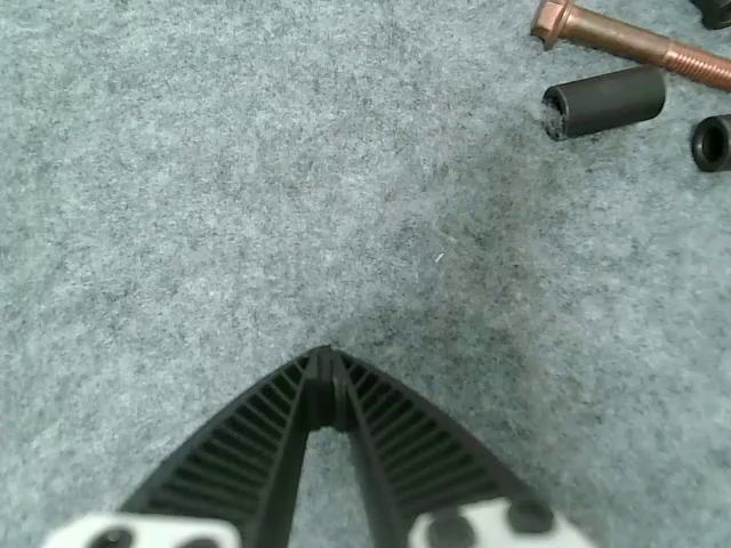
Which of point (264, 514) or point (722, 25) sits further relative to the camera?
point (722, 25)

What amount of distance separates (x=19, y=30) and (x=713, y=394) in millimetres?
272

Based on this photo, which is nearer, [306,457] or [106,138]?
[306,457]

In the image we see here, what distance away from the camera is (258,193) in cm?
17.5

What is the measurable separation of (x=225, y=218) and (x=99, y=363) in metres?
0.059

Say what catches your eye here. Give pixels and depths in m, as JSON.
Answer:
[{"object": "sleeve", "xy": [605, 101], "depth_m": 0.165}, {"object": "bolt", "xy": [641, 45], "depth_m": 0.178}]

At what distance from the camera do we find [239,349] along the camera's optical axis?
0.524ft

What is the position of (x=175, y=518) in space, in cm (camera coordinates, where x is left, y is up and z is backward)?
(2.8, -3.6, -7.6)

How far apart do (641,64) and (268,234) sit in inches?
5.74

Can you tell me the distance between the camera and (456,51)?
190mm

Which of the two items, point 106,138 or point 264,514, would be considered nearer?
point 264,514

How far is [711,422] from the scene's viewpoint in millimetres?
151

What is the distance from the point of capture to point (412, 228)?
170 mm

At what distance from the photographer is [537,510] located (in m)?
0.075

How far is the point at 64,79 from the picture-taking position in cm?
18.9

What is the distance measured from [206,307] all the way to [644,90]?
156mm

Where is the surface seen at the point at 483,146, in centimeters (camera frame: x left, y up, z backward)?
(-4.1, 4.4, -17.8)

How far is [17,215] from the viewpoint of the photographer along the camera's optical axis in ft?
0.570
